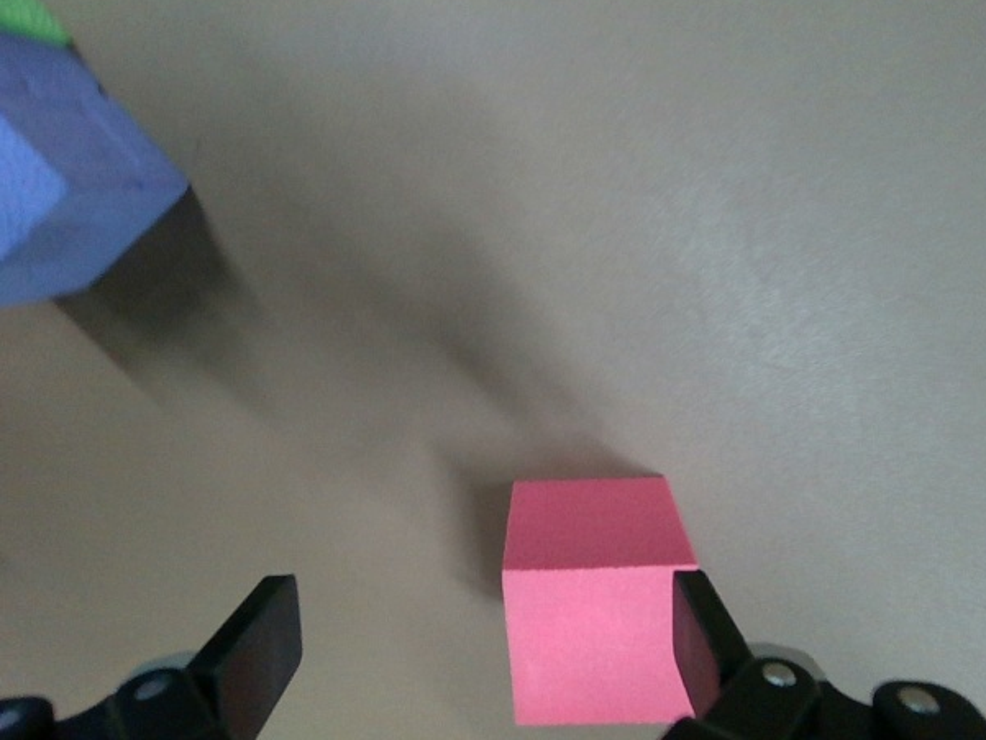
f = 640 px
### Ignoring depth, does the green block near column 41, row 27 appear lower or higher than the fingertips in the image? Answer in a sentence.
In the image, the green block near column 41, row 27 appears higher than the fingertips.

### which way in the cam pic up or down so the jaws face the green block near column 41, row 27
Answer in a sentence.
For pointing at the green block near column 41, row 27, the required shift in the wrist image is up.

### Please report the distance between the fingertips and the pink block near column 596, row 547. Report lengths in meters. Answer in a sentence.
The distance separating the pink block near column 596, row 547 from the fingertips is 0.050m.

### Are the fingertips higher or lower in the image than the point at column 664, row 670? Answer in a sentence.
In the image, the fingertips appear higher than the point at column 664, row 670.

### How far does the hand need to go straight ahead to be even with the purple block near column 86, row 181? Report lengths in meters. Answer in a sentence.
Counting only the direction the gripper points, the purple block near column 86, row 181 is ahead of the jaw tips by 0.023m.

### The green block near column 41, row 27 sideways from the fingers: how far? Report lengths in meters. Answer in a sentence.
Lining my fingers up with the green block near column 41, row 27 takes a sideways move of 0.148m left.

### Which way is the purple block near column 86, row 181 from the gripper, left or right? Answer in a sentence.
To reach the purple block near column 86, row 181, the hand has to go left.

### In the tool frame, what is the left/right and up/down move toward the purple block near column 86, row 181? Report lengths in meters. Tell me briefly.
Move 0.111m left and 0.104m up.

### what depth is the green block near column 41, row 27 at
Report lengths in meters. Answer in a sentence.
Measured from the camera, the green block near column 41, row 27 is 0.206m away.

